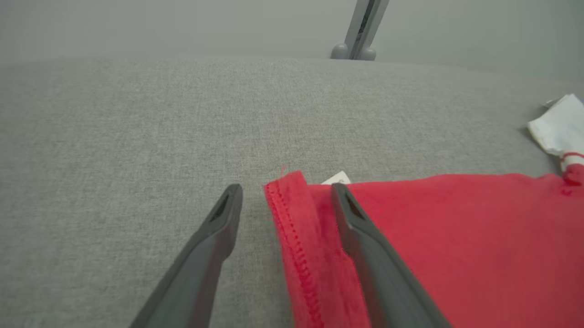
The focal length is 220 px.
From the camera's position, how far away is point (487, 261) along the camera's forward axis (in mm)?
118

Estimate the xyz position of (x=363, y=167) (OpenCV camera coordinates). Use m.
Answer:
(0.050, -0.004, 0.158)

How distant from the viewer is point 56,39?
450 millimetres

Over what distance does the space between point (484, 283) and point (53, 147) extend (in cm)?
27.4

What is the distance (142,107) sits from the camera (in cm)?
17.2

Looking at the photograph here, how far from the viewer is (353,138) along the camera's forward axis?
0.17 metres

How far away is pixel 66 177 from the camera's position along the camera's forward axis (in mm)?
129

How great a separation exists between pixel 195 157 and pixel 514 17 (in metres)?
0.82

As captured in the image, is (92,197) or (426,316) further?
(92,197)

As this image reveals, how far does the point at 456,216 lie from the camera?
0.427 ft

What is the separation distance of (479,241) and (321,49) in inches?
22.39

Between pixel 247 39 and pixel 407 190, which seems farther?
pixel 247 39

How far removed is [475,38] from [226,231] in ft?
2.62

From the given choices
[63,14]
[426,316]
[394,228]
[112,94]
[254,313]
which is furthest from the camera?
[63,14]

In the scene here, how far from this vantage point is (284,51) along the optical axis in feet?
1.81

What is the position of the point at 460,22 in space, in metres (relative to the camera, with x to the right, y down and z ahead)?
(0.416, -0.376, 0.527)

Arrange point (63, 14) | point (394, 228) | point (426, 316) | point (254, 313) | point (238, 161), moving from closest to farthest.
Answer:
1. point (426, 316)
2. point (254, 313)
3. point (394, 228)
4. point (238, 161)
5. point (63, 14)

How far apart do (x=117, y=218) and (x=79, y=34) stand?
0.59 metres

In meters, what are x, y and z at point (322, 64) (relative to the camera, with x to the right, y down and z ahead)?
(0.034, -0.123, 0.249)

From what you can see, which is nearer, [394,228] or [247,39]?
[394,228]

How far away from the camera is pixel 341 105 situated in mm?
201

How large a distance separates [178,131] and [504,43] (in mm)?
854

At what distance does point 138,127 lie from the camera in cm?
15.8
